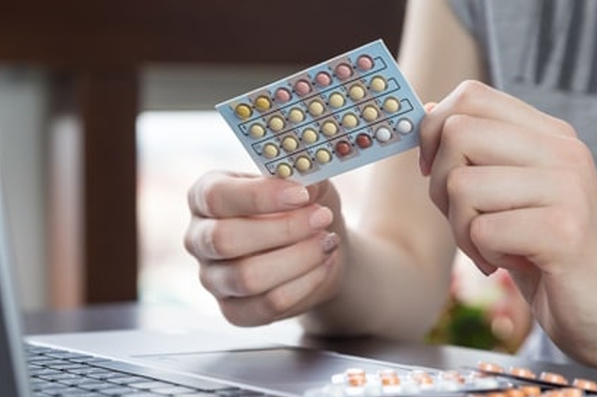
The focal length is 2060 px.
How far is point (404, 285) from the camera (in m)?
1.432
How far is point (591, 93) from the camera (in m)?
1.480
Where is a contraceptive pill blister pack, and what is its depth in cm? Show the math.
Pixel: (328, 117)
Opposite edges: (238, 137), (415, 96)
Apparent size = sqrt((415 - 238)^2 + (137 - 96)^2) = 182 px
Physical size: about 9.2 cm
Depth = focal length * physical size / apparent size = 2060 * 9.2 / 182 = 104.1 cm
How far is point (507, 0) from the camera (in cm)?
150.2
